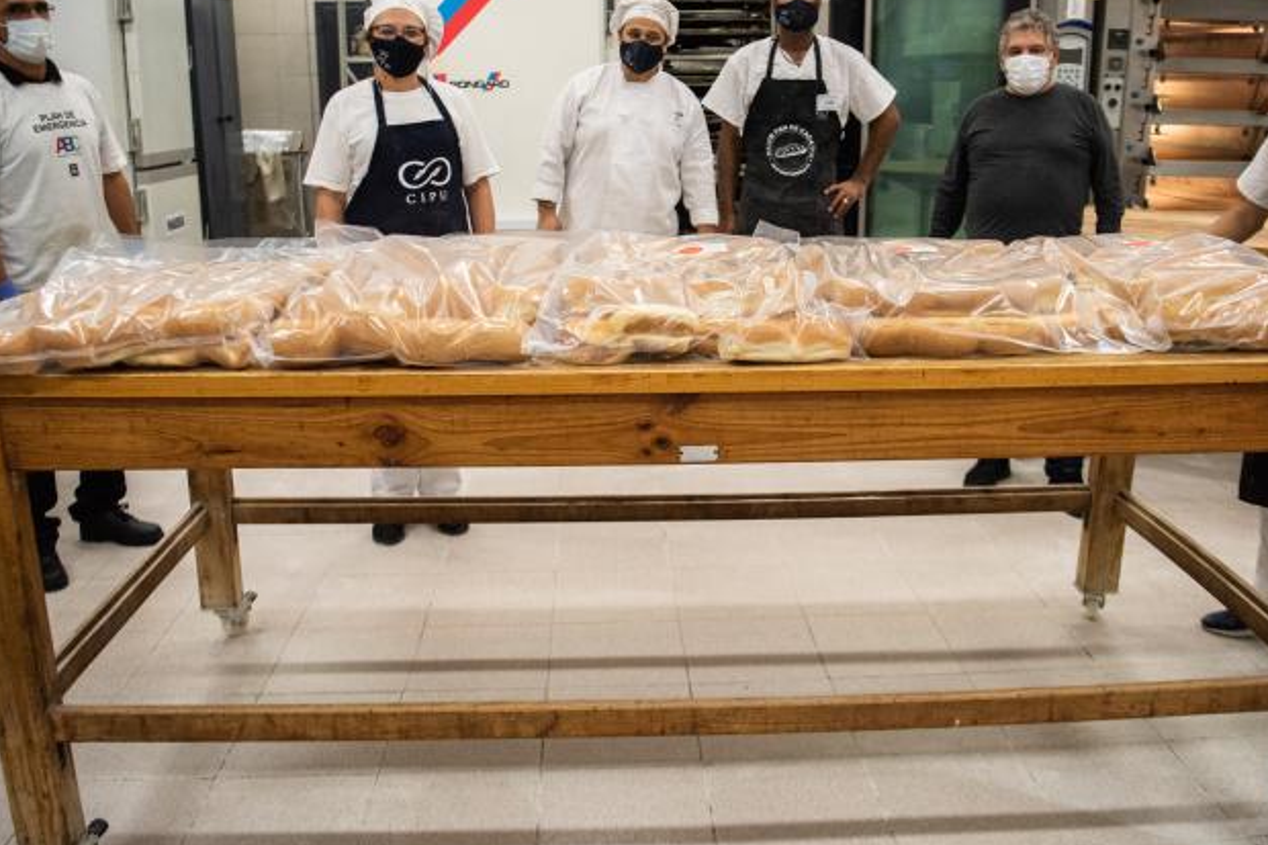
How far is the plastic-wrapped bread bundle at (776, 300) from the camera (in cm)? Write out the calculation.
Edges: (697, 313), (842, 313)
True span ≈ 21.9 cm
Span in the image = 842 - 697 = 145 px
Focal length ≈ 1090 px
Distance from the camera = focal length * true span / span in the image = 1090 * 21.9 / 145 = 164.6 cm
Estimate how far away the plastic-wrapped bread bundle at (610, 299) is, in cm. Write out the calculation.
Edges: (530, 333), (707, 333)
True span ≈ 26.2 cm
Span in the image = 707 - 530 = 177 px
Distance from the camera = focal length * true span / span in the image = 1090 * 26.2 / 177 = 161.3 cm
